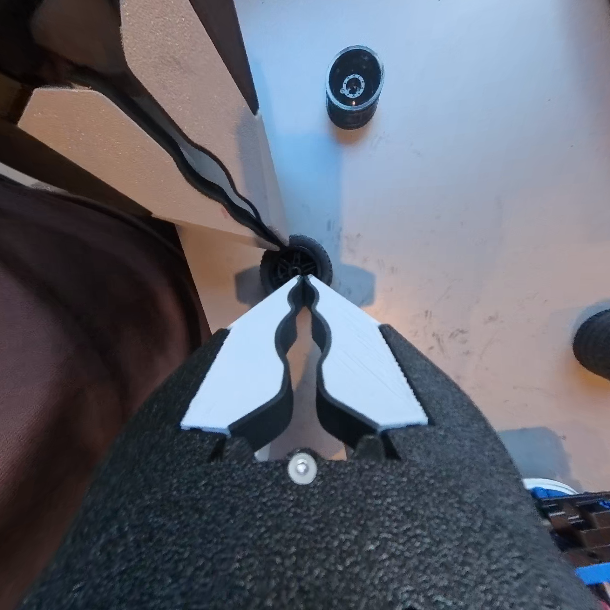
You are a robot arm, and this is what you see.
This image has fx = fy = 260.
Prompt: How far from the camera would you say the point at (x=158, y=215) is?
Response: 0.105 metres

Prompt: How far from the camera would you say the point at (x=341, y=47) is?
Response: 0.152 metres

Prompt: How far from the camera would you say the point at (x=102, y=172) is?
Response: 0.090 metres

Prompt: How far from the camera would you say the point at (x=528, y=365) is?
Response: 0.164 metres

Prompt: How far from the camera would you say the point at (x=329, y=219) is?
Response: 0.166 metres

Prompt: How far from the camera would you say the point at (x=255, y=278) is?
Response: 0.177 metres

